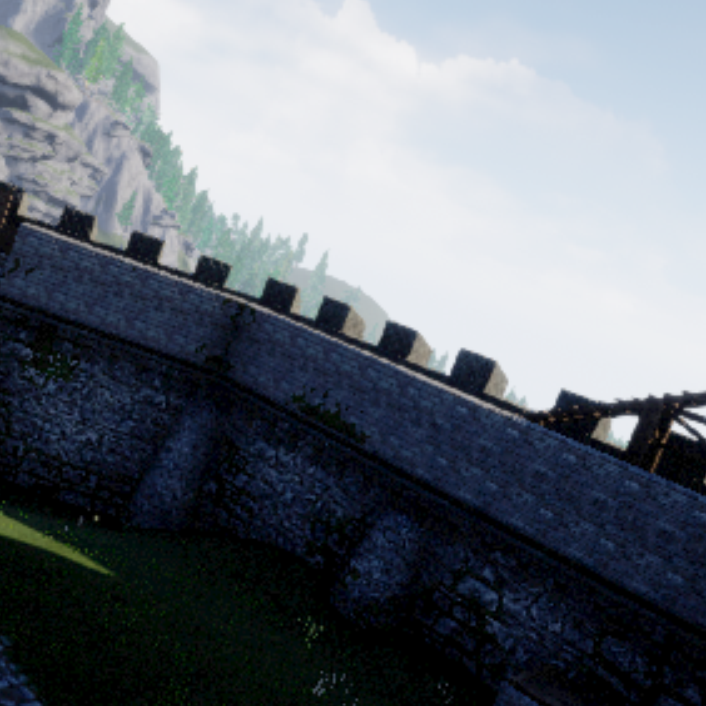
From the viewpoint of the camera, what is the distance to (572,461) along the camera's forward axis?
68.3 ft

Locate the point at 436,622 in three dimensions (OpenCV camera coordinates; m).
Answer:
(2.04, 7.20, 22.64)

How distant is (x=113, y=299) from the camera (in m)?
26.5

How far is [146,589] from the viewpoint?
1910 cm

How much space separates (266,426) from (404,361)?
5310mm

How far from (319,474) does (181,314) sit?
23.6 ft

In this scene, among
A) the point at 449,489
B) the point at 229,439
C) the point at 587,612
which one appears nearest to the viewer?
the point at 587,612

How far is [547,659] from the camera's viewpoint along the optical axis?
69.0ft

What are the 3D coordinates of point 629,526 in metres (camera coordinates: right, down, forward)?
(6.12, 3.94, 19.96)

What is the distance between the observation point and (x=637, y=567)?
19.8m

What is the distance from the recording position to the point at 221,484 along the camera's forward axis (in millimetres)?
27334

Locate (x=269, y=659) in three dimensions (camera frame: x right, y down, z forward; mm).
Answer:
(-2012, 6829, 18190)

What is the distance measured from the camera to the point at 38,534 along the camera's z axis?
19.6m

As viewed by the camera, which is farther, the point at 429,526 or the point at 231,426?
the point at 231,426

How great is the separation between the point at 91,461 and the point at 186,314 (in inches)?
252

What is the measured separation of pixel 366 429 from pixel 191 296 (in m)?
7.79

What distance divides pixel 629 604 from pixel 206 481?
45.4 ft

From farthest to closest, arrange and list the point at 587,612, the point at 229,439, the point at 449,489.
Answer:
the point at 229,439, the point at 449,489, the point at 587,612

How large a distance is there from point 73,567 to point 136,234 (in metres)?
15.7

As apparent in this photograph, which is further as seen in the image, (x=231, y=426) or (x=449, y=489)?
(x=231, y=426)

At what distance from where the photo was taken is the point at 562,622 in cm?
2098

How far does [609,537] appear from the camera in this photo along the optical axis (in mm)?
20161
